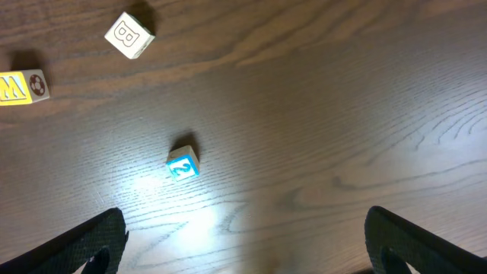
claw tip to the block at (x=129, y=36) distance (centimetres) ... 21.2
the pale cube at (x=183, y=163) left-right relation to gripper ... left
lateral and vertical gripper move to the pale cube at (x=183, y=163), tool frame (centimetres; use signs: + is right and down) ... (-6.5, 7.1)
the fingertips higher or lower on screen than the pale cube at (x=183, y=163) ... lower
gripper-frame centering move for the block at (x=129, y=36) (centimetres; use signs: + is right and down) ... (-10.5, -6.0)
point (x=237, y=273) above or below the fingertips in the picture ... below
